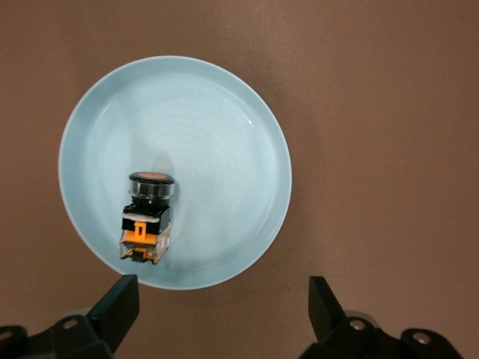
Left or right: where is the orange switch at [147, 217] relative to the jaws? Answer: I'd say left.
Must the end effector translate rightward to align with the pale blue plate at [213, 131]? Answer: no
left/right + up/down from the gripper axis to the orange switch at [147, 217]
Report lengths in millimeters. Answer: The gripper should go 60 millimeters left and 32 millimeters up.
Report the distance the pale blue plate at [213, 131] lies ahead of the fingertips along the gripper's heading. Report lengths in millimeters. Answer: 81 millimeters forward.
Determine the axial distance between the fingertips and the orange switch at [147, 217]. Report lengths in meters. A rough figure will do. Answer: 0.05 meters forward.
